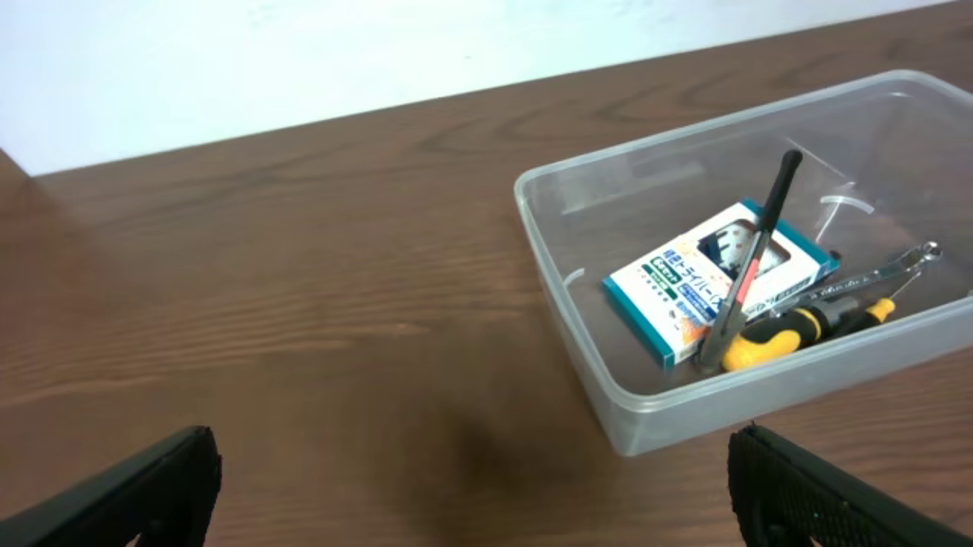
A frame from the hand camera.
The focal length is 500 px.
* **hand lateral shift for the container seen at (x=879, y=129):** 0.303 m to the right.
* **the metal wrench seen at (x=923, y=252) depth estimate:** 0.358 m.
* **measured depth of the yellow-and-black screwdriver seen at (x=776, y=336):** 0.310 m.
* **the container seen at (x=879, y=129) ahead of fingertips along the gripper's pointing direction:** 0.321 m.
* **the container seen at (x=879, y=129) vertical displacement from TCP boresight, wrist camera:** 0.005 m up.
